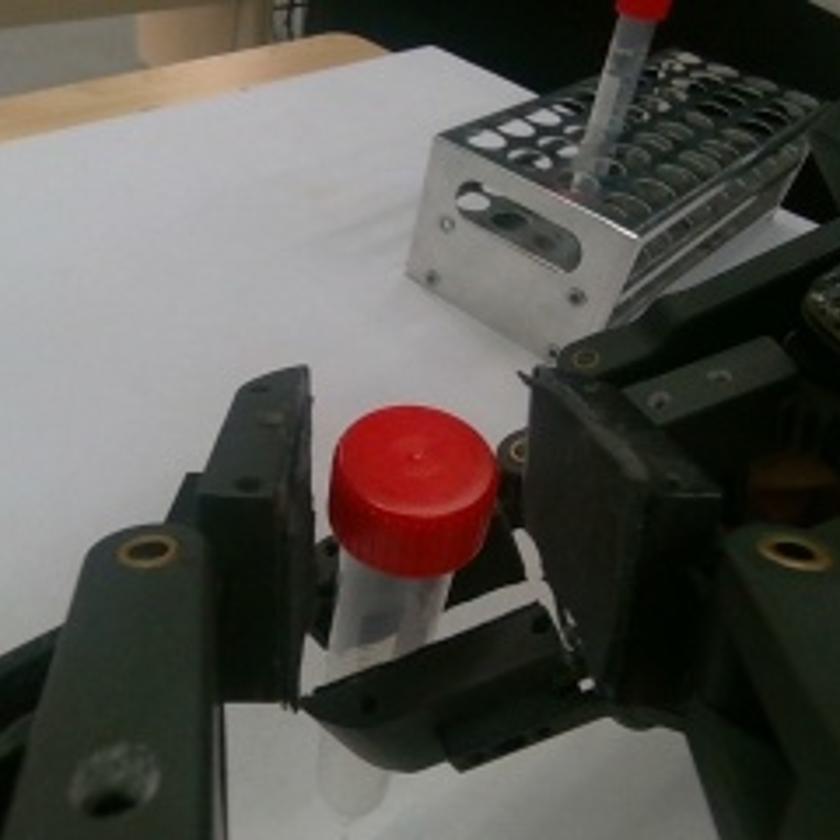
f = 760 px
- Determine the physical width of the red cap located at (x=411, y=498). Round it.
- 2 cm.
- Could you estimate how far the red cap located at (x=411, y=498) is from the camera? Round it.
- 10 cm.
